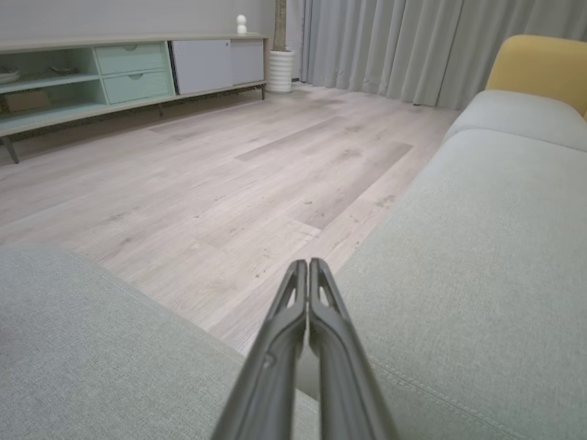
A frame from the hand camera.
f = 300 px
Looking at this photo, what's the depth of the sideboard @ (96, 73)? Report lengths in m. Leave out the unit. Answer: 1.65
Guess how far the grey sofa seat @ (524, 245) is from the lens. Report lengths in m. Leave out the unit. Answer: 0.44
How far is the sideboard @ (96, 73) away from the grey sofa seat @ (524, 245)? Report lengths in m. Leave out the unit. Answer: 2.01
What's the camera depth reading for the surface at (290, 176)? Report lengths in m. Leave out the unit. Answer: 1.47
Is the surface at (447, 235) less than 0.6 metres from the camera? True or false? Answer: true
